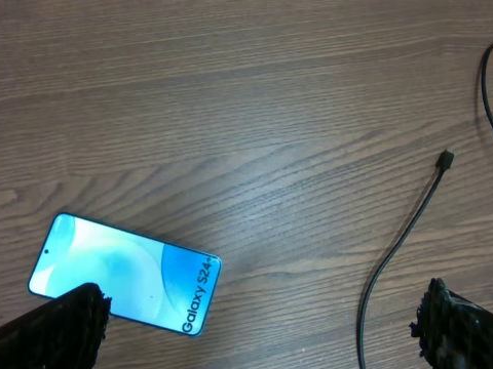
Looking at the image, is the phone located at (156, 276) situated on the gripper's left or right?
From what I can see, left.
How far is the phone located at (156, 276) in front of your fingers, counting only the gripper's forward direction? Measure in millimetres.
The phone located at (156, 276) is 166 millimetres ahead.
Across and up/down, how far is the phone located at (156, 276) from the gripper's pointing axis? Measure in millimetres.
It's 102 millimetres to the left and 137 millimetres down in the gripper's frame.
